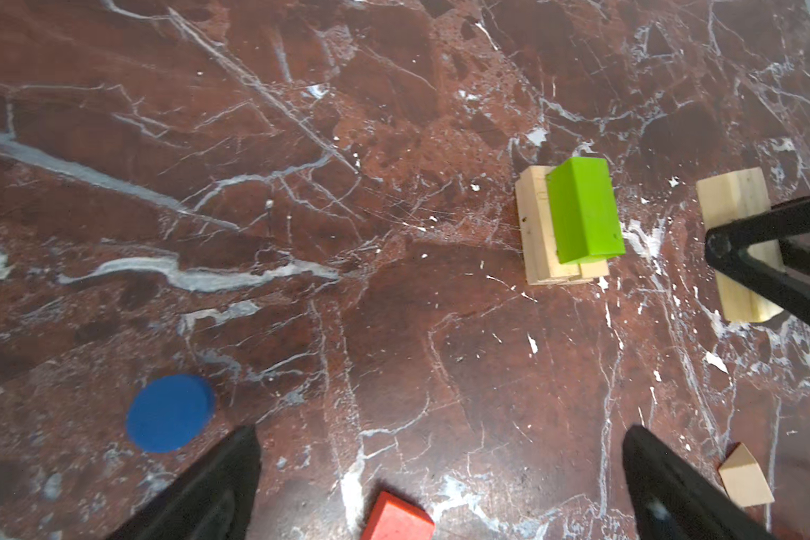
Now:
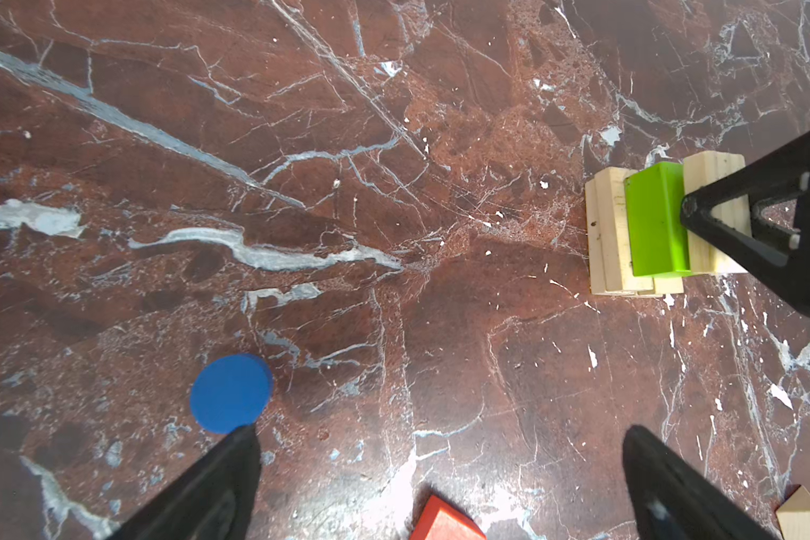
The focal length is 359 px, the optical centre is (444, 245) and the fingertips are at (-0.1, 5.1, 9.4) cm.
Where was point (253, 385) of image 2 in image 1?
[193, 404]
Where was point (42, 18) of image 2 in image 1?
out of view
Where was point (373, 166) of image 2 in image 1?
[305, 184]
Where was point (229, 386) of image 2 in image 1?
[167, 407]
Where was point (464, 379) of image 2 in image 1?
[408, 377]
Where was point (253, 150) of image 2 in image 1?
[183, 179]
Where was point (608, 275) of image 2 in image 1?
[538, 266]
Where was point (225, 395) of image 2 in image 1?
[163, 416]
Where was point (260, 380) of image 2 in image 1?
[200, 398]
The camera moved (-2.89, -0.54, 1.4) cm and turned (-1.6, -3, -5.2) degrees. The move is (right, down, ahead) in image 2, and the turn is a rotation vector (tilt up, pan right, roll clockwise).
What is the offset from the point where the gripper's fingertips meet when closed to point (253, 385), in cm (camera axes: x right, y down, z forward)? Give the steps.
In image 1: (193, 404)
Lens distortion: small
Without the rotation = (193, 404) rotated by (1.6, 3, 5.2) degrees = (210, 366)
Disparity in x = 210 - 253 = -43 px
Pixels from centre = 210 - 444 = -234 px
Depth = (focal length * move right - pixels from centre * move ahead) / disparity = (359 * (-2.89) - (-234) * 1.4) / (-43) = (-1037.51 - (-327.6)) / (-43) = -709.91 / (-43) = 16.5 cm
Right of the camera ~ -8.7 cm
Down from the camera ~ 6.1 cm
From the fingertips = (right, down, depth) - fingertips = (-8.7, 6.1, 16.5) - (-0.1, 5.1, 9.4) = (-8.6, 1.0, 7.1) cm
Is that point where the fingertips would close? no
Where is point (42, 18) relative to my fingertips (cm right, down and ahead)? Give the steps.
In image 1: out of view, so can't triangulate
Depth ~ 16.9 cm
Right of the camera ~ -19.0 cm
Down from the camera ~ -10.0 cm
From the fingertips = (right, down, depth) - fingertips = (-19.0, -10.0, 16.9) - (-0.1, 5.1, 9.4) = (-18.9, -15.1, 7.5) cm
Is that point where the fingertips would close? no
